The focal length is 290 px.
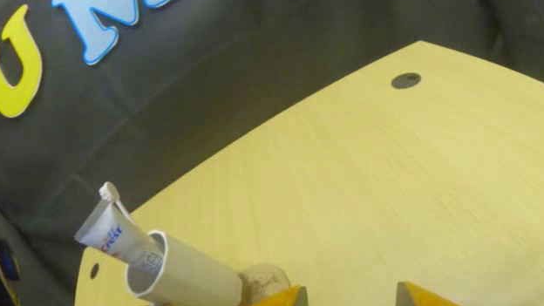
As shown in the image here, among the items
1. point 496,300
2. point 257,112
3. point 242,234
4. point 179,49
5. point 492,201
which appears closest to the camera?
point 496,300

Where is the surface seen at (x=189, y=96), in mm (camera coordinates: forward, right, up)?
(607, -192, 143)

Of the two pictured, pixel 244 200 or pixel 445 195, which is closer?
pixel 445 195

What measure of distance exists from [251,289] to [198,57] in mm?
507

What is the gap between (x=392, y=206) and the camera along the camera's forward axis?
28.4cm

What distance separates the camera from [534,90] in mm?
269

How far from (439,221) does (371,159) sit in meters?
0.14

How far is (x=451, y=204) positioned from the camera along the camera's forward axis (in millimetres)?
241

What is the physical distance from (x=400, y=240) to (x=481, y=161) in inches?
5.64

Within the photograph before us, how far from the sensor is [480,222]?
205 millimetres

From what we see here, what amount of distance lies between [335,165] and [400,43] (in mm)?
458

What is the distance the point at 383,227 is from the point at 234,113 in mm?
472

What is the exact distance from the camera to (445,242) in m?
0.21

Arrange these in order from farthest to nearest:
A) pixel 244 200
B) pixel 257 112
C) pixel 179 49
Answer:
pixel 257 112
pixel 179 49
pixel 244 200

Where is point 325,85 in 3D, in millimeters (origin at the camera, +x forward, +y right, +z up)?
(647, 123, 185)

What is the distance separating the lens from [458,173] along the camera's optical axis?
263 mm

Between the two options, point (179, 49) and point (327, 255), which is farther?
point (179, 49)

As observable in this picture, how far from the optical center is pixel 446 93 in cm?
37.8

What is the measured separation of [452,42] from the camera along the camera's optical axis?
0.57 meters

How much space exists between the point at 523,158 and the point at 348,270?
24.7cm

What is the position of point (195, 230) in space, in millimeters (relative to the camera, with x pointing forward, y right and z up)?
(460, -139, -148)

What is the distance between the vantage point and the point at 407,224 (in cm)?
25.5

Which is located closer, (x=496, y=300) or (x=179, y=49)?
(x=496, y=300)
